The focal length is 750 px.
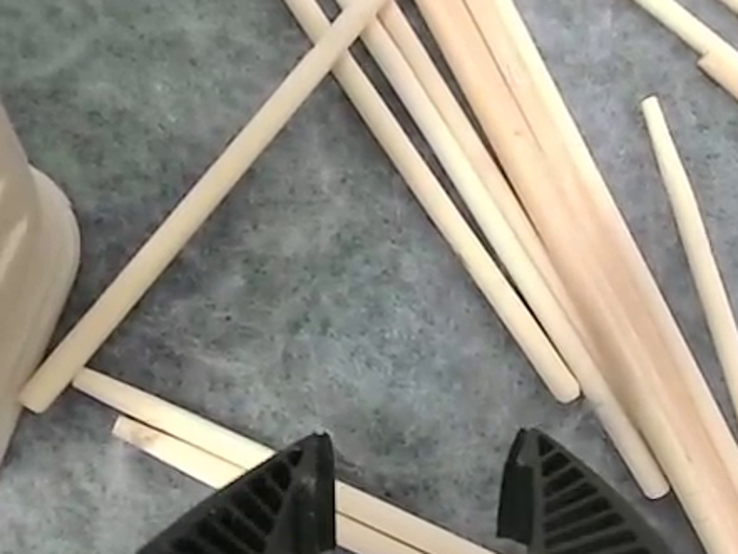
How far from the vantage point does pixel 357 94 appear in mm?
173

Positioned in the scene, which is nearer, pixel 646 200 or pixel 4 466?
pixel 4 466

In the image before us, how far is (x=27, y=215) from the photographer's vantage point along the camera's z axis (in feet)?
0.424

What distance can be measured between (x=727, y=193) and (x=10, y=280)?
0.537ft

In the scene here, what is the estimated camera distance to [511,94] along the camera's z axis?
0.590 feet

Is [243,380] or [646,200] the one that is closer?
[243,380]

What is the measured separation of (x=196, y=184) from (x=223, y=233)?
1.1 centimetres

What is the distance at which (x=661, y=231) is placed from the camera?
182 mm

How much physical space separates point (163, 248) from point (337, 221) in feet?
0.123

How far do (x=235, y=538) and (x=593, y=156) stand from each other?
128 millimetres

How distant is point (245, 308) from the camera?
15.8cm

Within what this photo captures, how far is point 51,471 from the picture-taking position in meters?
0.144

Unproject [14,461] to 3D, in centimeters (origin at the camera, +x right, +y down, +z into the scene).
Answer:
(-6.7, 3.5, 14.3)

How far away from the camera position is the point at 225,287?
159mm

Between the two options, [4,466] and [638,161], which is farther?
[638,161]

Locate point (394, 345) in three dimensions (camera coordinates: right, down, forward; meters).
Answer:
(0.005, 0.015, 0.162)

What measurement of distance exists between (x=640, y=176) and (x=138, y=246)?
0.391 feet

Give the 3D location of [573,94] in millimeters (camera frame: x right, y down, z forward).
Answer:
(51, -45, 189)

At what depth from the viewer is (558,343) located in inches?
6.50

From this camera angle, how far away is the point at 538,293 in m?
0.166

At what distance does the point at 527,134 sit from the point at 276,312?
7.2 centimetres
